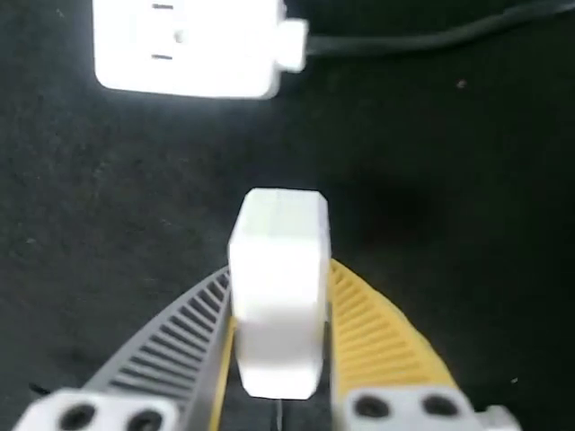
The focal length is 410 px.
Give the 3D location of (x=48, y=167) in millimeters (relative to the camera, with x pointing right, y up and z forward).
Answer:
(-80, 15, 143)

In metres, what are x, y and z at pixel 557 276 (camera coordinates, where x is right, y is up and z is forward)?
(0.085, -0.020, 0.125)

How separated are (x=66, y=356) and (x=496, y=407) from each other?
6.18 inches

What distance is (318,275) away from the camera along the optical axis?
90 millimetres

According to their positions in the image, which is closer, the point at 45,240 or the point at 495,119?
the point at 495,119

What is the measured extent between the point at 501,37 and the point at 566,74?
2.1 cm

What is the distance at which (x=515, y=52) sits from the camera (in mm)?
113

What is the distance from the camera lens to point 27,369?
0.16 metres

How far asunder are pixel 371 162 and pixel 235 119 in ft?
0.15

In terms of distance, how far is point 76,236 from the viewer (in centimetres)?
14.7

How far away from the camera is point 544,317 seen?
0.13 m

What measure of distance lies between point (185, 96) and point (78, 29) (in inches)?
1.59

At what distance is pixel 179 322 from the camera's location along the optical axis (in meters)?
0.10

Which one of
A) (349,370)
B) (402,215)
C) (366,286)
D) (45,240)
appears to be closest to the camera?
(349,370)

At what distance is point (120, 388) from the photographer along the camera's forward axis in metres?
0.08

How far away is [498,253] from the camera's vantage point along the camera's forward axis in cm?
12.6

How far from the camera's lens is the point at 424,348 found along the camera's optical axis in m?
0.09

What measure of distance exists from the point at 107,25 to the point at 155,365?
8.8 centimetres

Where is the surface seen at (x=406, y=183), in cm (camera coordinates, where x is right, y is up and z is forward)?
(3.9, 0.8, 12.6)

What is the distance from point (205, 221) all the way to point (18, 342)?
0.311 ft

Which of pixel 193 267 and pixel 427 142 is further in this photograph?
pixel 193 267

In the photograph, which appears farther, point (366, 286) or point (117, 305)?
point (117, 305)

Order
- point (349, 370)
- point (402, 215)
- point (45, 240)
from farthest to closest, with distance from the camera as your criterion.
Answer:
point (45, 240), point (402, 215), point (349, 370)
